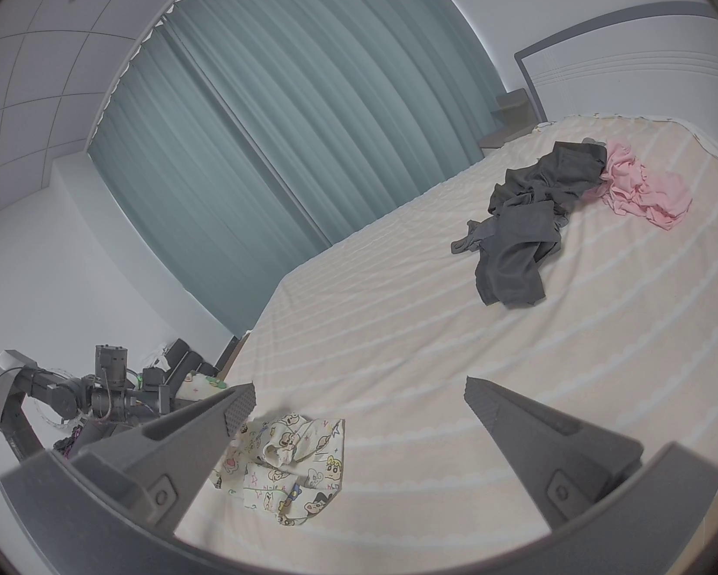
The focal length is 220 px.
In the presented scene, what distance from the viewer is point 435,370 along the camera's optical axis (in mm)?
379

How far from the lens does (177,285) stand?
199.4 cm

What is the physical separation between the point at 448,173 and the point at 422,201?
1.810 ft

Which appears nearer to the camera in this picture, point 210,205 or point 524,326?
point 524,326

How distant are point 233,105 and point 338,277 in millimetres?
1455

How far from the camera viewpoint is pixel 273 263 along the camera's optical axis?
1876 millimetres

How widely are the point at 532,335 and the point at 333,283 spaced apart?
0.75 meters

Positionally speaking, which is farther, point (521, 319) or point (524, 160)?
point (524, 160)

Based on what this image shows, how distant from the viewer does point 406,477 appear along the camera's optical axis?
263 mm

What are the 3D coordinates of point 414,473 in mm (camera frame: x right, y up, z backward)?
(78, -263, -262)

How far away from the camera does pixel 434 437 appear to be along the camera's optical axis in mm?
289

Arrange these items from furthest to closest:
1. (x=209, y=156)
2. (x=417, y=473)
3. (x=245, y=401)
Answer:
(x=209, y=156) > (x=417, y=473) > (x=245, y=401)

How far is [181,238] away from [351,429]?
7.479 ft

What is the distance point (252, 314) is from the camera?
7.416 feet

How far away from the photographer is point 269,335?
0.93 m

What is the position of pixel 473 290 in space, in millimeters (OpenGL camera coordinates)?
(250, -8, -463)

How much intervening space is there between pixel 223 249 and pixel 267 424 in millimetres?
1822

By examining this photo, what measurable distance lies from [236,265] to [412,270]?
70.93 inches

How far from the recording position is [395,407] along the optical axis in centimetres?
36.7

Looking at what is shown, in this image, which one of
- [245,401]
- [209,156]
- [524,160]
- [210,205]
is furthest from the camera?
[210,205]

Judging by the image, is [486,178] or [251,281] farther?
[251,281]

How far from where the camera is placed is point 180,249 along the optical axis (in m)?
1.82

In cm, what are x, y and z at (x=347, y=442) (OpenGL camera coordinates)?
(-2.0, -27.7, -36.0)
